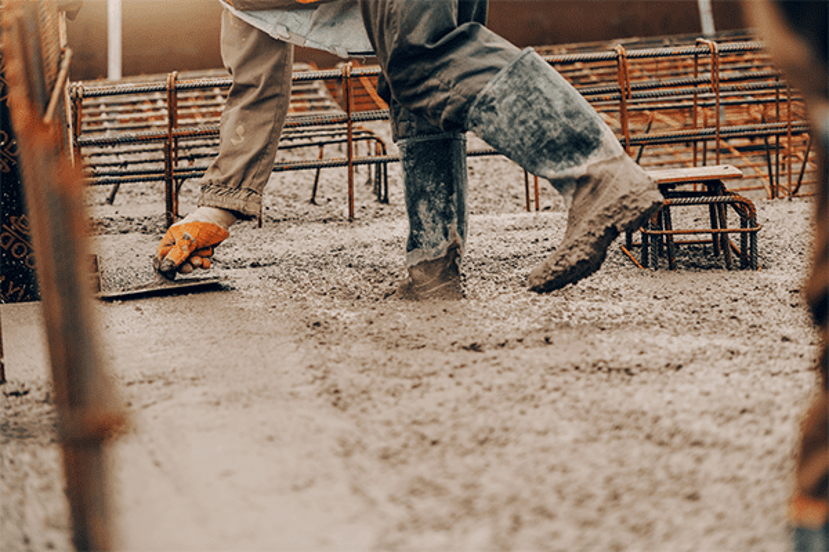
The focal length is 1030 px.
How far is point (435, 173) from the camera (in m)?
2.166
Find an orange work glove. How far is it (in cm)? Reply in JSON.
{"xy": [192, 242], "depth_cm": 228.5}
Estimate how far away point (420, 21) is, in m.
1.835
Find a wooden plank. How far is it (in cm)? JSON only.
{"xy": [695, 174], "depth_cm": 261.7}
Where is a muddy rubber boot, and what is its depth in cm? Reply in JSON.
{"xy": [565, 162], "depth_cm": 182.6}
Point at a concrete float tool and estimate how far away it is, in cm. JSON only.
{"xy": [158, 286], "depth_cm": 229.8}
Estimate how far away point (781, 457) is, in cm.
140.1
